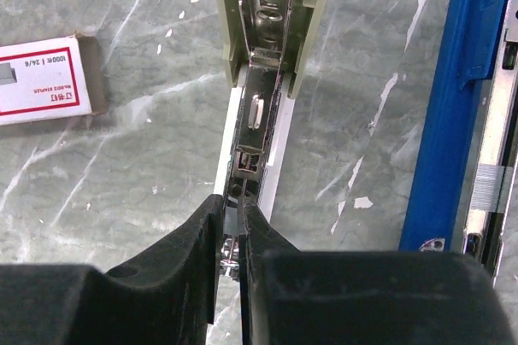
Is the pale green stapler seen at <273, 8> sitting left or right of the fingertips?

right

